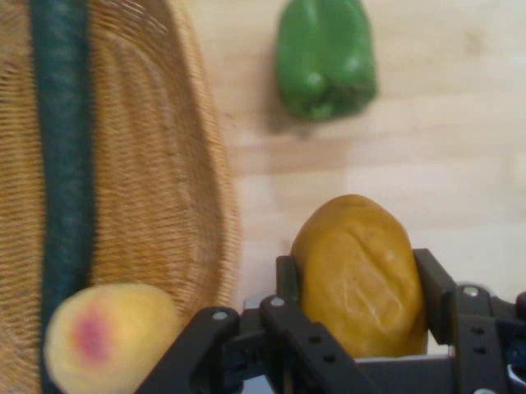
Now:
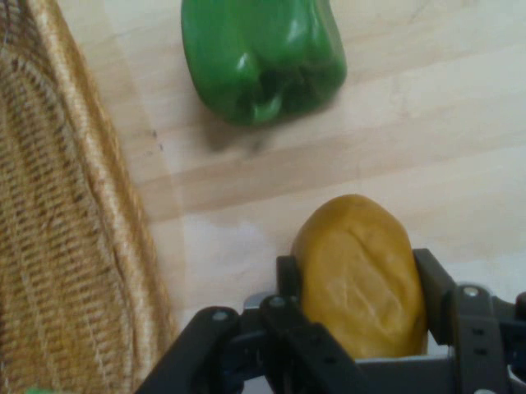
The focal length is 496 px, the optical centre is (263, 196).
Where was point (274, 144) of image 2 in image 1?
[317, 136]
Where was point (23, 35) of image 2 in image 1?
[141, 28]
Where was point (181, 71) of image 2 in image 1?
[256, 73]
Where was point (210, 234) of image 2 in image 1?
[262, 193]
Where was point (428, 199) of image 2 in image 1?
[421, 190]
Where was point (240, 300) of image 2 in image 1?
[278, 242]
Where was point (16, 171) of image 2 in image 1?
[123, 129]
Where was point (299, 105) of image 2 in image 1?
[342, 111]
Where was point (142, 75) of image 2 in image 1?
[227, 72]
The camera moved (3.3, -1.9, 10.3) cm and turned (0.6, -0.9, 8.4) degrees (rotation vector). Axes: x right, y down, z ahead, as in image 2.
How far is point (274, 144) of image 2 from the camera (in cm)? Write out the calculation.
Match in image 1: (317, 136)
Lens distortion: small
With the camera's turn undone = (317, 136) rotated by (-0.6, 0.9, -8.4) degrees = (316, 133)
Shift in x = 316 - 274 = 42 px
Pixels from centre = 316 - 263 = 53 px
Depth = (focal length * move right - pixels from centre * move ahead) / shift = (496 * 3.3 - 53 * 10.3) / 42 = (1636.8 - 545.9) / 42 = 1090.9 / 42 = 26.0 cm
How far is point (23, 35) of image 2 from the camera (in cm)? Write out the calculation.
Match in image 1: (141, 28)
Lens distortion: small
With the camera's turn undone = (141, 28) rotated by (-0.6, 0.9, -8.4) degrees = (127, 53)
Shift in x = 127 - 23 = 104 px
Pixels from centre = 127 - 263 = -136 px
Depth = (focal length * move right - pixels from centre * move ahead) / shift = (496 * 3.3 - (-136) * 10.3) / 104 = (1636.8 - (-1400.8)) / 104 = 3037.6 / 104 = 29.2 cm
